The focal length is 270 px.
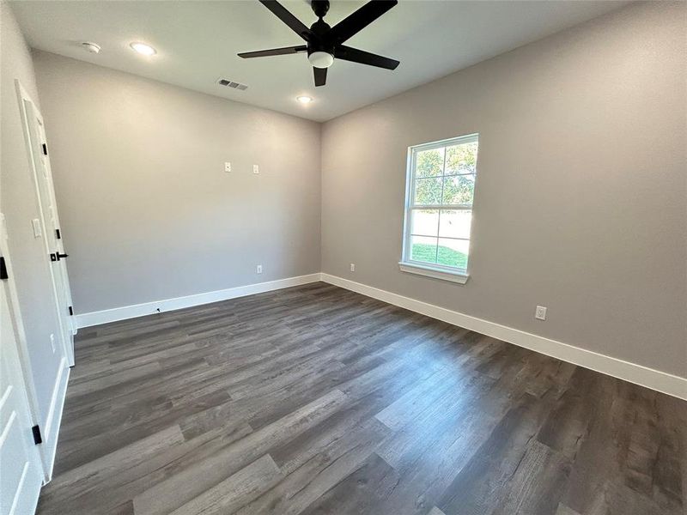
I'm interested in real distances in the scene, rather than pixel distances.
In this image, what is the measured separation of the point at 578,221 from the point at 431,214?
4.67 ft

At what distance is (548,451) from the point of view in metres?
1.51

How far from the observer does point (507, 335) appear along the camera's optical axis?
109 inches

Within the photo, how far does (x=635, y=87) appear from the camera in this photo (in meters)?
1.99

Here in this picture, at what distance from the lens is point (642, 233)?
203cm

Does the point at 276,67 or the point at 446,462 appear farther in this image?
the point at 276,67

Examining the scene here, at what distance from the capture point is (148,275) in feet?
11.0

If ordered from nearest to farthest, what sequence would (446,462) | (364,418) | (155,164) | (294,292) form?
1. (446,462)
2. (364,418)
3. (155,164)
4. (294,292)

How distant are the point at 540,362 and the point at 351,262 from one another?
2772 mm

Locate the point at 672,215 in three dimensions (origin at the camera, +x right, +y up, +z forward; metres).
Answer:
(2.33, 0.30, 1.92)

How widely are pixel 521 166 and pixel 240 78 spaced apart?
312cm

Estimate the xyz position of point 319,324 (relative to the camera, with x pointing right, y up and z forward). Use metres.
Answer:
(-0.27, -0.77, 3.14)

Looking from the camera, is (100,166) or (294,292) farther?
(294,292)

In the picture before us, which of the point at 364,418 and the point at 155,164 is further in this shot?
the point at 155,164

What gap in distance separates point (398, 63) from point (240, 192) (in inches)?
106

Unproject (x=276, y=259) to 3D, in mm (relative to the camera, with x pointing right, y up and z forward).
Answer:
(-1110, -35, 4461)

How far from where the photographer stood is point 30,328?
144 centimetres

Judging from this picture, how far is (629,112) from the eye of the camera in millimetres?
2025

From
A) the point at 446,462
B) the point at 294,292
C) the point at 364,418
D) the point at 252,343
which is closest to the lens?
the point at 446,462

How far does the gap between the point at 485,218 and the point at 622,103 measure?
1259mm

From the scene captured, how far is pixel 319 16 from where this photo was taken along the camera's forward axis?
6.38 feet

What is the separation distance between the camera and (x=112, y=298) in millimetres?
3135

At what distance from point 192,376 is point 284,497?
1.30 m
